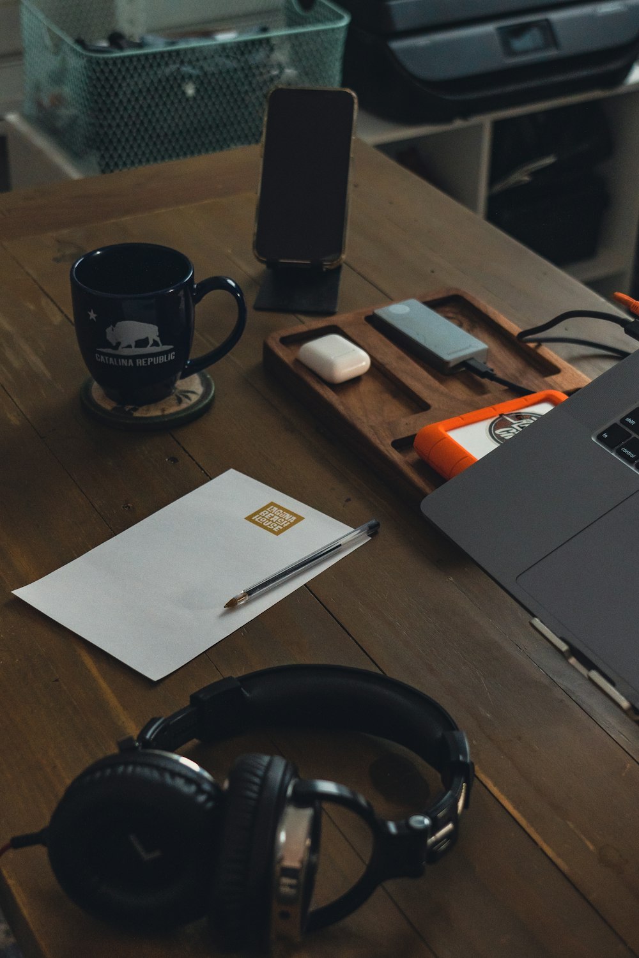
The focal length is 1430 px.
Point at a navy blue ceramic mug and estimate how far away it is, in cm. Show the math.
Location: (142, 319)
Opposite edges: (111, 246), (172, 390)
Apparent size = √((172 − 111)² + (390 − 246)²) = 156 px
True size ≈ 10.1 cm
Distance = focal length × true size / apparent size = 1430 × 10.1 / 156 = 92.6 cm
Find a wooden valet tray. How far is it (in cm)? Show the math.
Location: (410, 384)
Opposite edges: (298, 396), (579, 373)
Apparent size = √((579 − 298)² + (396 − 373)²) = 282 px
True size ≈ 19.3 cm
Distance = focal length × true size / apparent size = 1430 × 19.3 / 282 = 97.9 cm
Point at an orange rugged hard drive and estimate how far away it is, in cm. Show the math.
Location: (480, 431)
Opposite edges: (420, 456), (562, 393)
Apparent size = √((562 − 420)² + (456 − 393)²) = 155 px
True size ≈ 9.8 cm
Distance = focal length × true size / apparent size = 1430 × 9.8 / 155 = 90.4 cm
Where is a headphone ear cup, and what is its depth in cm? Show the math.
Location: (249, 851)
Opposite edges: (234, 950), (262, 755)
Apparent size = √((262 − 234)² + (950 − 755)²) = 197 px
True size ≈ 8.7 cm
Distance = focal length × true size / apparent size = 1430 × 8.7 / 197 = 63.2 cm
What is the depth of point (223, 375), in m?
1.010
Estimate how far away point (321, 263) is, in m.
1.103
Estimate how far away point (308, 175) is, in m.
1.086
